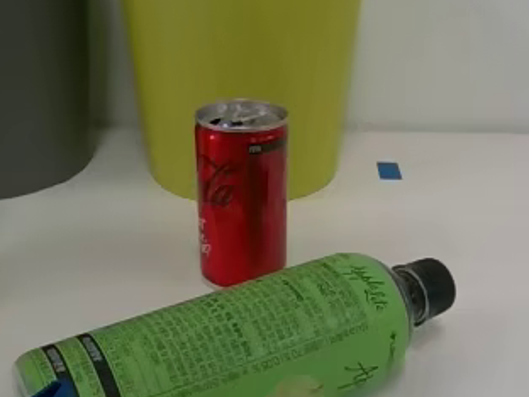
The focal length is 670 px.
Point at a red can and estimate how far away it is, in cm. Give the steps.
Location: (239, 158)
Edges: (197, 193), (285, 193)
Size in the image = 285 - 197 = 88 px
Actual size ~ 5.0 cm
Depth = focal length * actual size / size in the image = 670 * 5.0 / 88 = 38.1 cm
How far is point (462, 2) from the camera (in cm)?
62.8
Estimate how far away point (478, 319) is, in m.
0.381
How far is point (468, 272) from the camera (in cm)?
43.0
